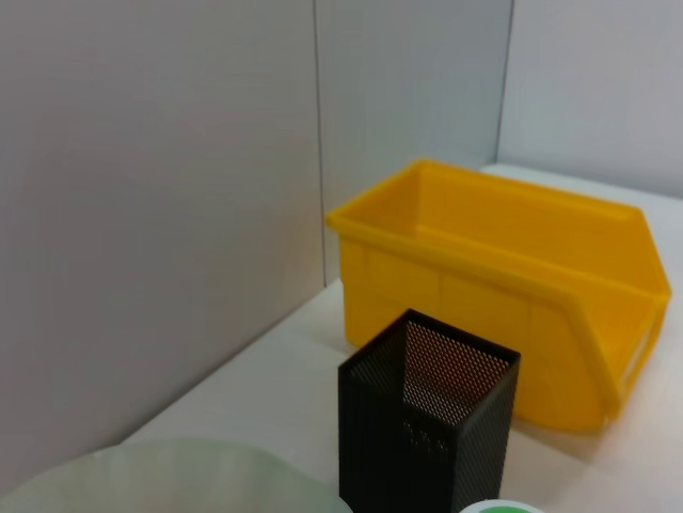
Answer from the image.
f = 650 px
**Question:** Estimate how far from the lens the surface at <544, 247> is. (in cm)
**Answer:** It's roughly 51.7 cm from the lens.

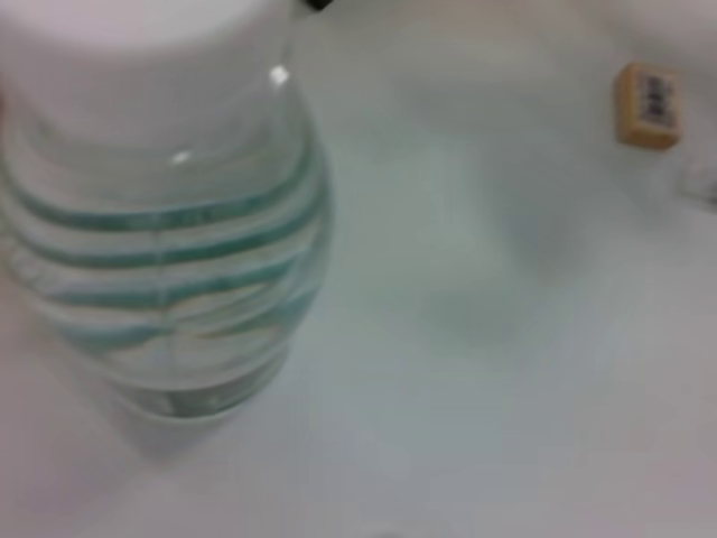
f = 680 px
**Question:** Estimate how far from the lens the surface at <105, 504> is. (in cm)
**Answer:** It's roughly 21.2 cm from the lens.

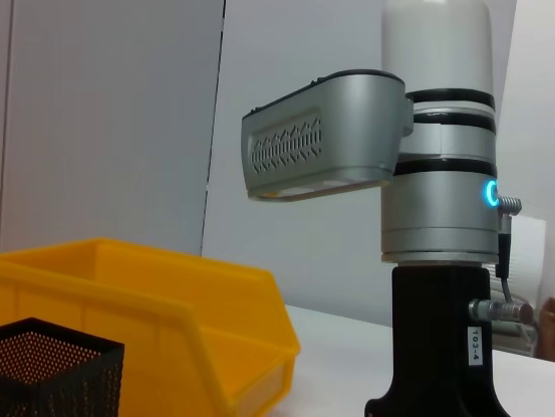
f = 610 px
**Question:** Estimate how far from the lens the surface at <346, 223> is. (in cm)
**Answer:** It's roughly 87.1 cm from the lens.

